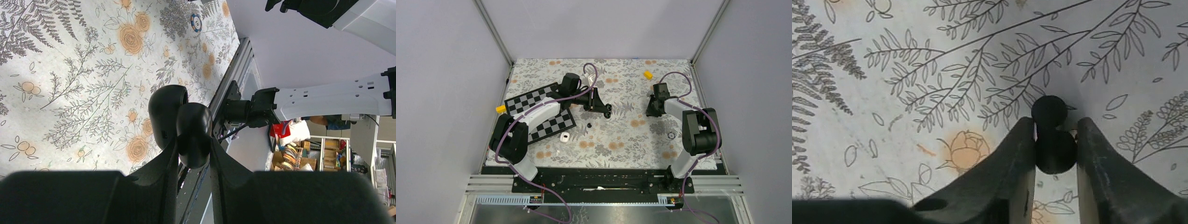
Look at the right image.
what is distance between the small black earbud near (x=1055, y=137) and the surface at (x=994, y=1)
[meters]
0.051 m
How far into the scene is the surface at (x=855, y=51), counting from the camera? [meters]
0.169 m
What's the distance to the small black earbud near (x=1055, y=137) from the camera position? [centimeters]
14.7 cm
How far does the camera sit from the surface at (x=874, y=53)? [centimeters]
16.6 cm
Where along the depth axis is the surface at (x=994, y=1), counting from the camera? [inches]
5.5 in
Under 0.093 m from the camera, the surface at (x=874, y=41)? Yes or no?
No
